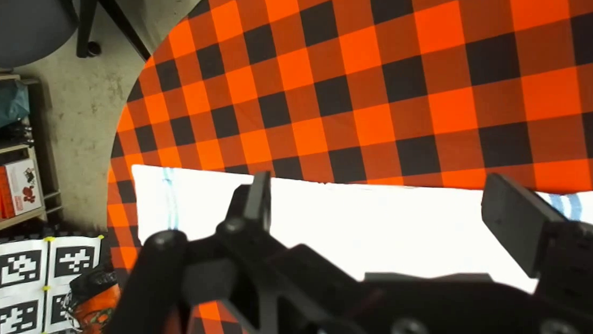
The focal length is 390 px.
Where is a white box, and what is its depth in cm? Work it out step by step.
Position in the image: (22, 177)
Edge pixels: (18, 161), (29, 210)
Span in the image = √((29 - 18)² + (210 - 161)²) = 50 px
True span ≈ 25.3 cm
Depth = focal length · true span / span in the image = 390 · 25.3 / 50 = 197.3 cm
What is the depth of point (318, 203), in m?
0.479
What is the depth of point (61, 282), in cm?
189.5
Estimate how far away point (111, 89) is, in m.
1.728
